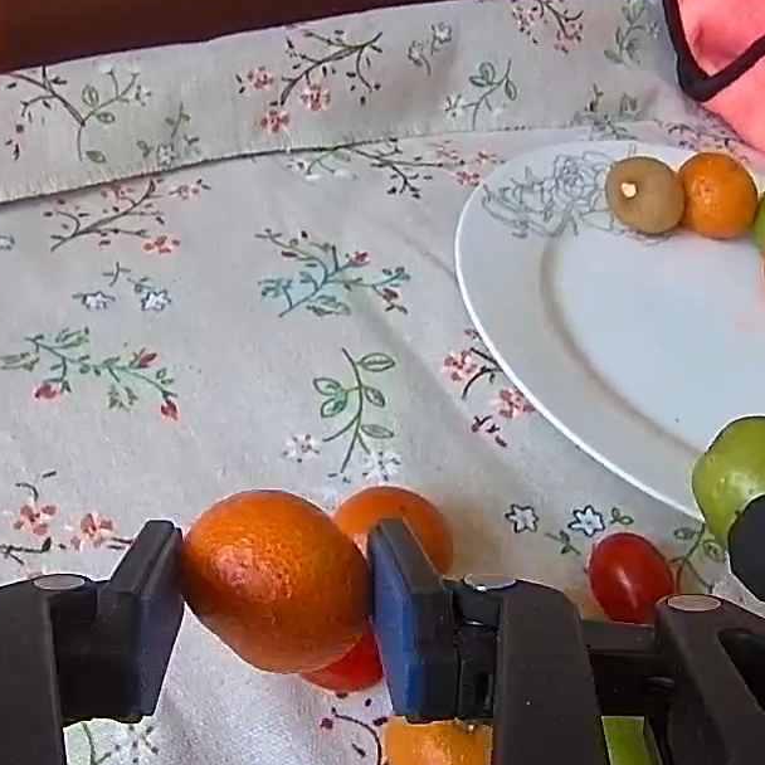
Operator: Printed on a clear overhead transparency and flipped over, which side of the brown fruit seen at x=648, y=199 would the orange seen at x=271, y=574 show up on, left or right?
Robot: right
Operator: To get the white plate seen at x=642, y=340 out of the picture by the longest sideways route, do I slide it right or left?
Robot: left
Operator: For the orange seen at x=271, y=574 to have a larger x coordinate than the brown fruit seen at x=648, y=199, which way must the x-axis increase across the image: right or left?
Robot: left
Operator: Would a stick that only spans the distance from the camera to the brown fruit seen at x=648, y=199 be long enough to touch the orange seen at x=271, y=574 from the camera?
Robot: yes
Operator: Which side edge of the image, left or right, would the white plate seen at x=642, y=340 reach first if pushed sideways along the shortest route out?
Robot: right
